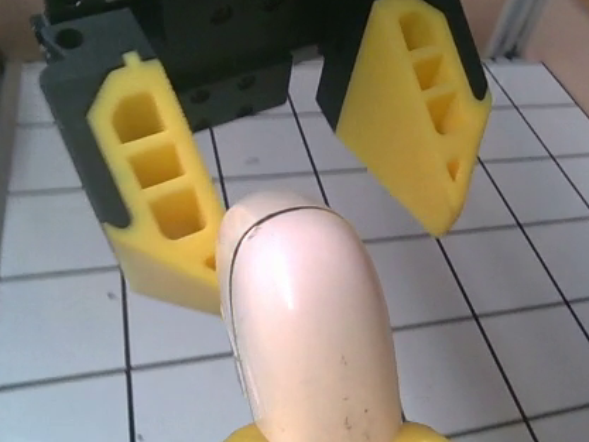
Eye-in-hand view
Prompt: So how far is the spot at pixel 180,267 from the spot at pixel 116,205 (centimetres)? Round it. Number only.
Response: 2

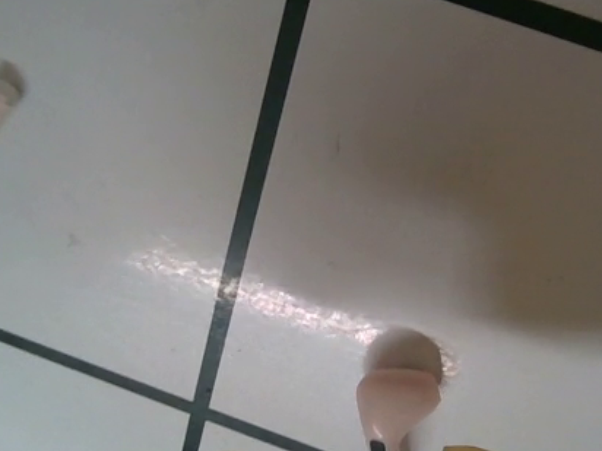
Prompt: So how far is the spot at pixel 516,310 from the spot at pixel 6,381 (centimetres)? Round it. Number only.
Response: 12

